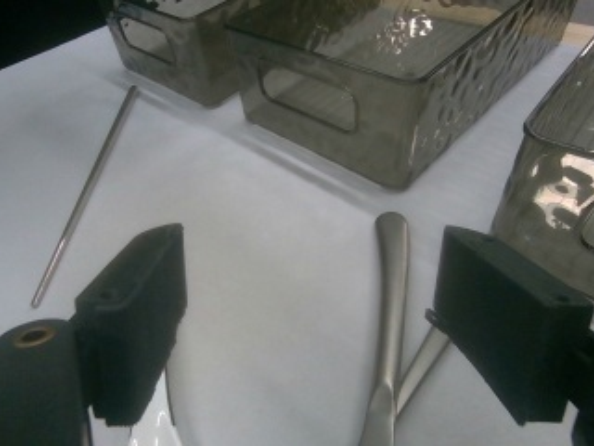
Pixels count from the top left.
- Let me know whether the spot at (0, 47) is farther from the camera than 200 mm.
- Yes
- Estimate how far from the lens the spoon handle near (388, 307) is. No need to be exact.
- It's about 203 mm away.
- What's the 3D distance the spot at (498, 355) to the spoon handle near (388, 307)? No need to be exact.
- About 123 mm, straight-line.
- whether the spot at (431, 145) is farther from the viewer than the spot at (138, 23)
- No
- Which one's further back, the spot at (154, 19) or the spot at (498, 355)?
- the spot at (154, 19)
- how far between the spot at (323, 298) and the spot at (431, 145)
No need to be exact.
- About 120 mm apart.
- Of the spot at (52, 327) and the spot at (323, 298), which has the smaller depth?
- That's the spot at (52, 327).
